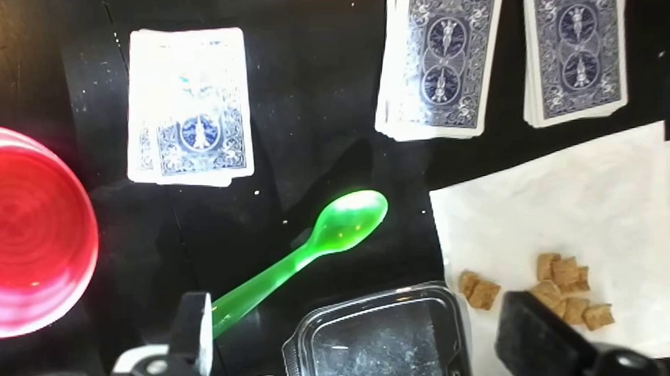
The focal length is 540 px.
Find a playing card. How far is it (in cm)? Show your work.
Pixel: (575, 73)
Endpoints: (527, 53), (624, 53)
Size in pixels = 624 - 527 = 97 px
Physical size ≈ 6.5 cm
Depth = focal length × physical size / size in pixels = 540 × 6.5 / 97 = 36.2 cm
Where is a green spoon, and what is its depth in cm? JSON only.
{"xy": [352, 215], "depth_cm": 36.1}
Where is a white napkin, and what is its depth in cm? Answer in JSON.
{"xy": [601, 202], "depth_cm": 37.7}
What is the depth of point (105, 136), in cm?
33.8
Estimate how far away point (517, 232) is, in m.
0.377
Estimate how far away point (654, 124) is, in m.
0.366
